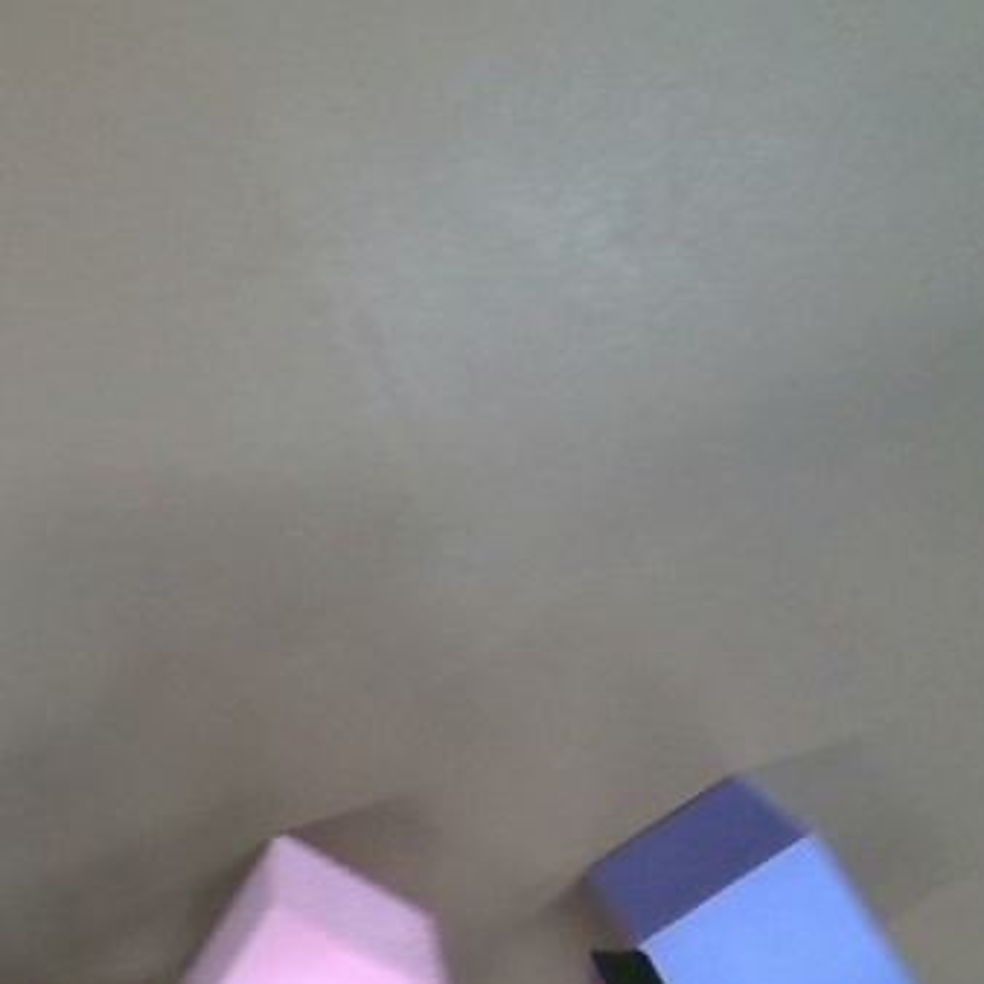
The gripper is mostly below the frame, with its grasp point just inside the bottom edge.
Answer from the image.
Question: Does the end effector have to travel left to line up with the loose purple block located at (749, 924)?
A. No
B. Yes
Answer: A.

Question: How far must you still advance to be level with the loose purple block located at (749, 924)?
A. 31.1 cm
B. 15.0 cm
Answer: B.

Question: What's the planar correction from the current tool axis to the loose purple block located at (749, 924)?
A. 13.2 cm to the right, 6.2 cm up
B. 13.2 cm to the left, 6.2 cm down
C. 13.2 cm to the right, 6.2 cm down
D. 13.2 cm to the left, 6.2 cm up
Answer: C.

